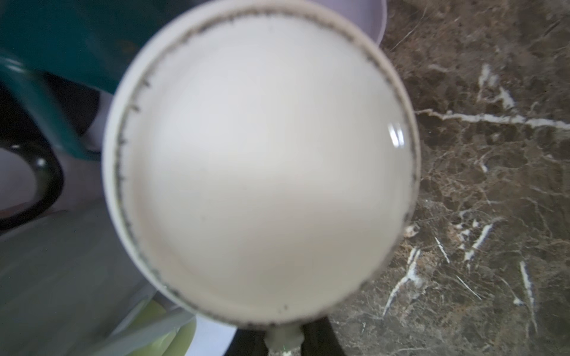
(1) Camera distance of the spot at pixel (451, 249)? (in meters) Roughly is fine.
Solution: 0.19 m
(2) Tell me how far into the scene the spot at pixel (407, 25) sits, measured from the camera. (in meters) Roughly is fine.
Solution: 0.15 m
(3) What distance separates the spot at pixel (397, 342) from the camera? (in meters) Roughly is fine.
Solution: 0.20 m
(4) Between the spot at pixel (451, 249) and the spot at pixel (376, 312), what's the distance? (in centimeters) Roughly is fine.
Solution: 9 cm
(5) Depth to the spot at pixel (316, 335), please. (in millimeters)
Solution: 60 mm
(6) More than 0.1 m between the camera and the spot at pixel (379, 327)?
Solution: Yes
